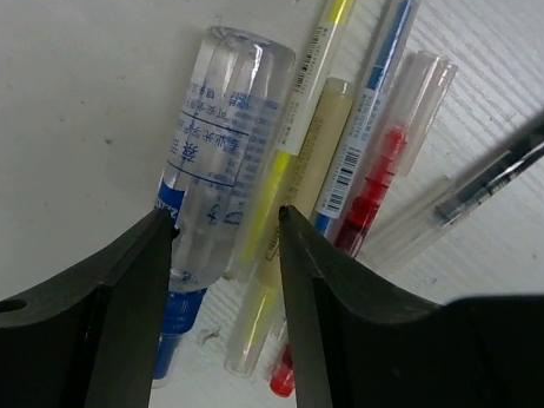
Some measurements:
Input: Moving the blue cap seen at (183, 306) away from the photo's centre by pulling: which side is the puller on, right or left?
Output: left
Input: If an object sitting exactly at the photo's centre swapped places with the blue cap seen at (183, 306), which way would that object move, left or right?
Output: left
